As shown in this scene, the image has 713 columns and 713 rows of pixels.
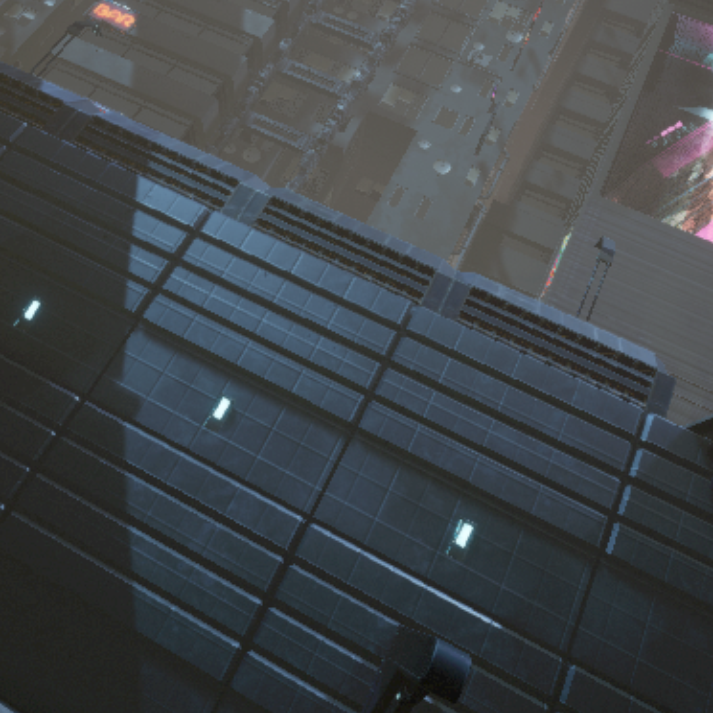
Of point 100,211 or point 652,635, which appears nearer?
point 652,635

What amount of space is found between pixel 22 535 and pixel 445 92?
103 feet

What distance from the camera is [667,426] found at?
15294 millimetres

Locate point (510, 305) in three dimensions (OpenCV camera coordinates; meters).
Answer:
(3.94, -1.35, 16.53)

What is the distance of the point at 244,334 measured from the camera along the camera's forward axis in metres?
15.1

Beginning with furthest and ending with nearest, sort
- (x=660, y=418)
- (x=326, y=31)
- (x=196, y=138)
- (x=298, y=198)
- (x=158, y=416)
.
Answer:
(x=326, y=31) → (x=196, y=138) → (x=298, y=198) → (x=660, y=418) → (x=158, y=416)

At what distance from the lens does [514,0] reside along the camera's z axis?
3776 cm

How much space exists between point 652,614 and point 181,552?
401 inches

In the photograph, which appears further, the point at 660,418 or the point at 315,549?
the point at 660,418

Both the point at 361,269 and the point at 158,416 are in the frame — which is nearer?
the point at 158,416

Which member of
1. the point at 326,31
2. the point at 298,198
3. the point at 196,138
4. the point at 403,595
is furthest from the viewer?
the point at 326,31

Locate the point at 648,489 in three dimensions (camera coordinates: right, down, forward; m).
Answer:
(6.55, 3.01, 14.83)

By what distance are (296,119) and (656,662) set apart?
28.9 meters

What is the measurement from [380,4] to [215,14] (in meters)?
11.0

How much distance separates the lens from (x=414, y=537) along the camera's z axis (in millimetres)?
13911

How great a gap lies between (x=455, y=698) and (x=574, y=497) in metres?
6.42

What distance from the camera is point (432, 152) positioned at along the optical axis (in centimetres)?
3312

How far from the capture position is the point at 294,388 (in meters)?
14.6

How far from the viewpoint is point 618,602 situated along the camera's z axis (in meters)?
14.0

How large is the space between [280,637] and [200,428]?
483cm

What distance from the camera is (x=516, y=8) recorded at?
3766 centimetres

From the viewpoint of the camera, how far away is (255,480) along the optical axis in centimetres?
1393

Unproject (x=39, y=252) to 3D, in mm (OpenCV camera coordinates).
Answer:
(-8242, -2710, 15033)
